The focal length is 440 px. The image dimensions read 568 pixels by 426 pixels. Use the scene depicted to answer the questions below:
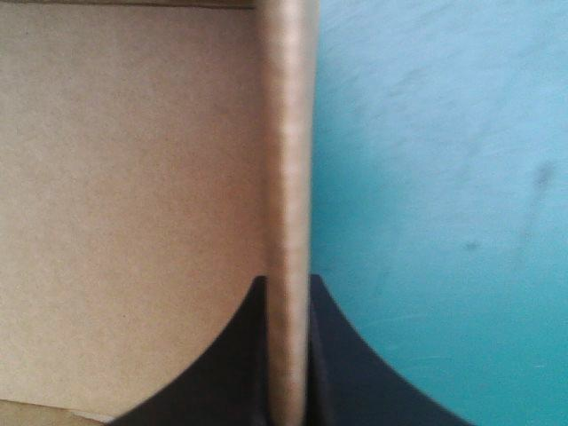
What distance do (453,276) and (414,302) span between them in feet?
0.066

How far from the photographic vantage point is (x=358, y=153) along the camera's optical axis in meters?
0.183

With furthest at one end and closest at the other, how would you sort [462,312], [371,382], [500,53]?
[462,312]
[500,53]
[371,382]

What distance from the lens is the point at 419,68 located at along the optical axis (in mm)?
173

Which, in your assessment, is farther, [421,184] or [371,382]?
[421,184]

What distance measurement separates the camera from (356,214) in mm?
190

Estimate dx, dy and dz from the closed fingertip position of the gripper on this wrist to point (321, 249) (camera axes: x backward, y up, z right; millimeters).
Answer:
(-72, 7, 16)

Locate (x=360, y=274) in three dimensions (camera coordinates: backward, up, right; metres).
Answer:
(-0.196, -0.037, 0.035)

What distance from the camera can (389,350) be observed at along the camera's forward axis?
20.4 cm

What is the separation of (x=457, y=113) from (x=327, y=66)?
0.056 metres

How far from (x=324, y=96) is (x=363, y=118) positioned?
0.018 meters

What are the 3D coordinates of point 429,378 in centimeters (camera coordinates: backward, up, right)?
(-20.6, -8.7, 6.8)

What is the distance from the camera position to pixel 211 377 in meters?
0.072

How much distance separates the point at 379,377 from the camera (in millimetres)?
73

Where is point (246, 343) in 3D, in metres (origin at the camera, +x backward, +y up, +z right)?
(-0.084, -0.029, -0.007)

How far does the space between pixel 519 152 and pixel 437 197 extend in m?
0.036

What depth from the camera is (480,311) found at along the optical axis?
19.7 centimetres

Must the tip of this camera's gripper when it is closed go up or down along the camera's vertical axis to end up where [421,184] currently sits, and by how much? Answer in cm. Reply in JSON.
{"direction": "up", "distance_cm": 3.6}

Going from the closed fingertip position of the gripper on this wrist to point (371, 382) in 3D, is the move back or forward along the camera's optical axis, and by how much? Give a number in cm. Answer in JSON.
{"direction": "back", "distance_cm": 5.1}

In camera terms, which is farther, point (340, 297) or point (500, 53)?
point (340, 297)

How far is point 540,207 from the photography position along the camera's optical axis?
0.184m

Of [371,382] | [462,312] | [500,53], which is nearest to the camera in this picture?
[371,382]

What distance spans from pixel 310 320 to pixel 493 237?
0.127 metres

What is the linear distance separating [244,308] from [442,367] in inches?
5.72

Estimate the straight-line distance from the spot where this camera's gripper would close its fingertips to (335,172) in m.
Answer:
0.078

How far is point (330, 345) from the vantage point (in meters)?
0.084
